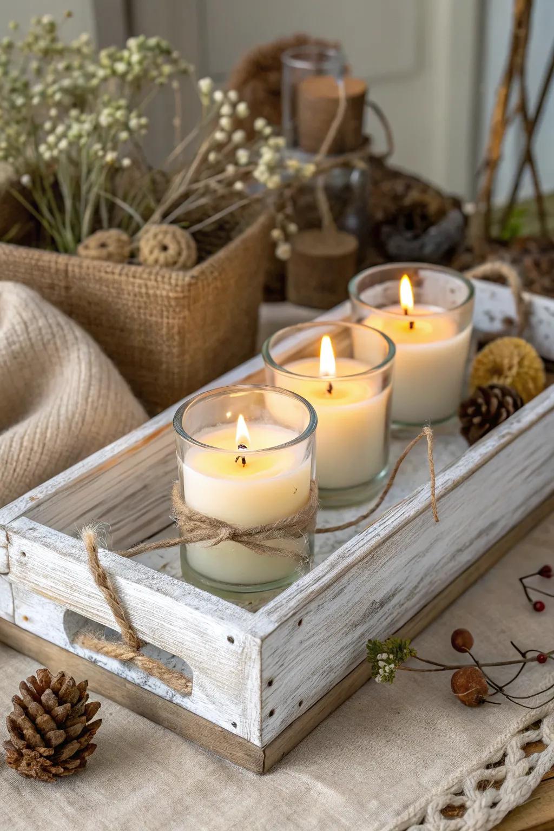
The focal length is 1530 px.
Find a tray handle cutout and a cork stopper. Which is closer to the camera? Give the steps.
Tray handle cutout: pixel (126, 666), depth ≈ 70.3 cm
Cork stopper: pixel (321, 268), depth ≈ 101.7 cm
Depths: 70.3 < 101.7
Closer to the camera: tray handle cutout
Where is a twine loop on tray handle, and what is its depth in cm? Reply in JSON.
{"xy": [510, 283], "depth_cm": 92.0}
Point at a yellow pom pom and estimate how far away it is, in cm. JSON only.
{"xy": [510, 367], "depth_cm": 87.4}
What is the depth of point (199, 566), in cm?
72.6
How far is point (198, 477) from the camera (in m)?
0.71
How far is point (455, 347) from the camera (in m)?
0.85
